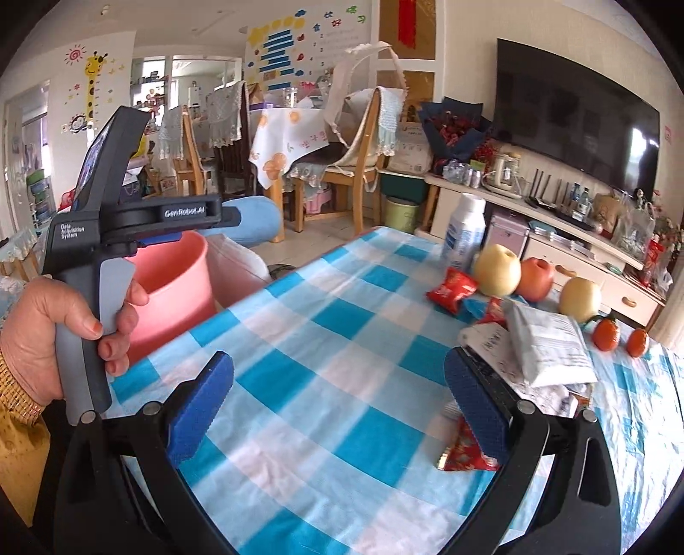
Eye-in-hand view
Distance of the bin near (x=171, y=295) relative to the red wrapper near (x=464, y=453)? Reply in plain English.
Roughly 0.33 m.
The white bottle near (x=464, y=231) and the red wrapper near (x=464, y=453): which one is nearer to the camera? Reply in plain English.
The red wrapper.
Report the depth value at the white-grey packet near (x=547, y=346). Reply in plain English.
0.17 m, roughly.
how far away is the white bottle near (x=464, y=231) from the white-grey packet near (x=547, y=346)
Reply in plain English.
Close to 0.22 m.
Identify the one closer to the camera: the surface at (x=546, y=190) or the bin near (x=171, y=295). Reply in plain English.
the bin near (x=171, y=295)
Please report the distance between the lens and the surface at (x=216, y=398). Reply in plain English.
Close to 0.09 m.
